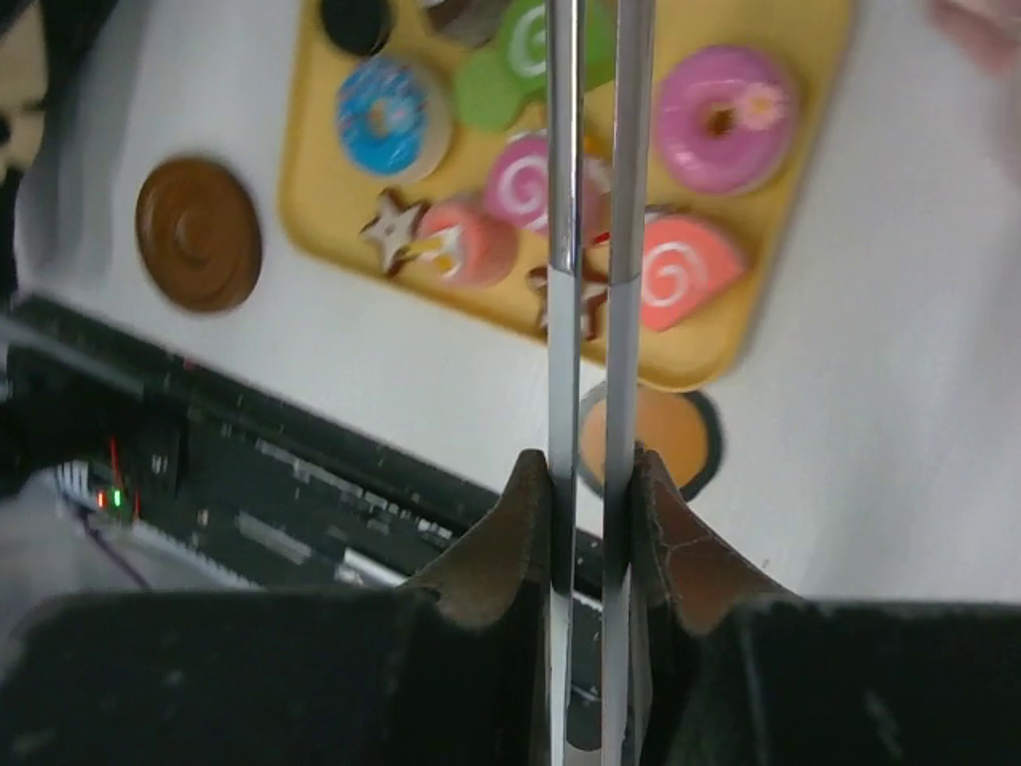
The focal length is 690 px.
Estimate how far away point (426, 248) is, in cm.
37.6
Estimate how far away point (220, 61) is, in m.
0.447
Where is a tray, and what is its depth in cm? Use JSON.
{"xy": [796, 31], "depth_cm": 31.9}
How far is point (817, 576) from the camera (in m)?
0.368
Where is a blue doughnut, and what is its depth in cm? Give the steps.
Position in the image: (383, 83)
Opposite edges: (382, 56), (382, 174)
Span in the image = 174 - 56 = 118 px
True span ≈ 6.1 cm
Depth = focal length · true span / span in the image = 690 · 6.1 / 118 = 35.7 cm
